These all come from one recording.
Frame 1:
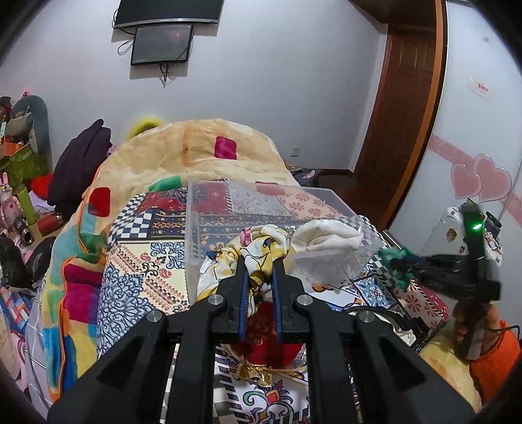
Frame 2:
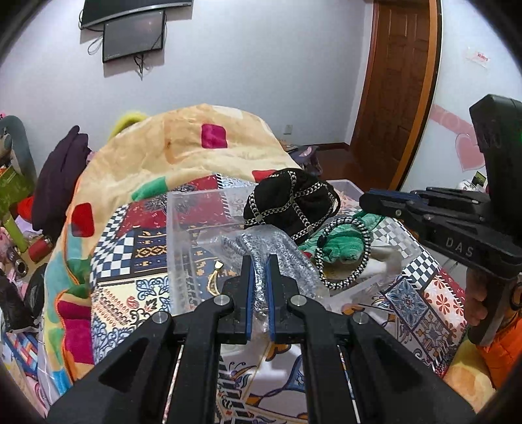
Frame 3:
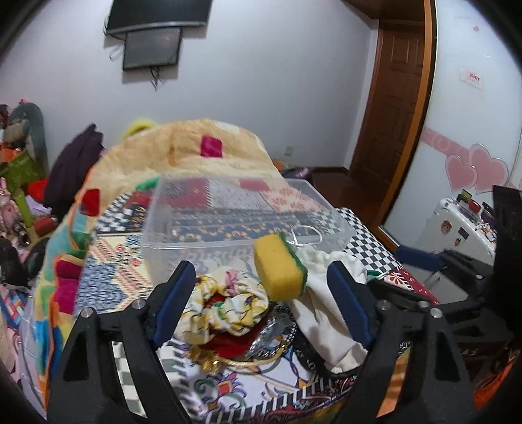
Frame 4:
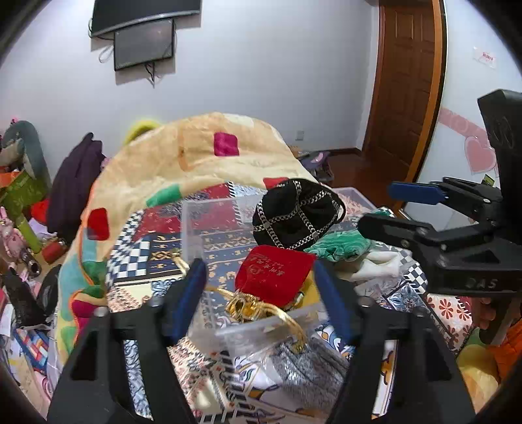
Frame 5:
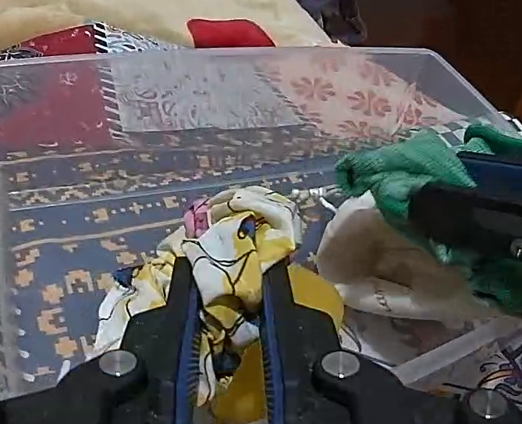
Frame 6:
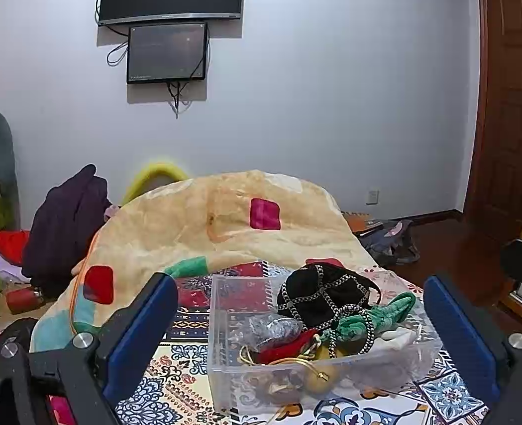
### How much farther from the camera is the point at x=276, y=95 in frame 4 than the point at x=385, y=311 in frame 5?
122.8 cm

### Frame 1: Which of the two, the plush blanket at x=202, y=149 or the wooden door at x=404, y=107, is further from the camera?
the wooden door

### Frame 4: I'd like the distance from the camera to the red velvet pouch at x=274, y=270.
approximately 16.7 cm

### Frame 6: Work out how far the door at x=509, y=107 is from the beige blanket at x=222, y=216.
approximately 197.8 cm

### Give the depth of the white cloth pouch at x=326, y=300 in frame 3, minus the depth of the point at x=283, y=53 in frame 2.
-104.8 cm

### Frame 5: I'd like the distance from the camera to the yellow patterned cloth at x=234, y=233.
approximately 12.7 cm

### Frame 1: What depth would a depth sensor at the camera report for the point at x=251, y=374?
approximately 12.5 cm

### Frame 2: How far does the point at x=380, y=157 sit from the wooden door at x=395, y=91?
approximately 70.5 cm

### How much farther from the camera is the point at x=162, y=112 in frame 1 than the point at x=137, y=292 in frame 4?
98.0 cm

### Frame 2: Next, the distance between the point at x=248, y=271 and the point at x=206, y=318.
approximately 3.8 cm

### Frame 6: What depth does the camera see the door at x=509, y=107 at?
approximately 144.7 cm

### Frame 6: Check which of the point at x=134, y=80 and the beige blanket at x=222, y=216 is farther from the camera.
the point at x=134, y=80

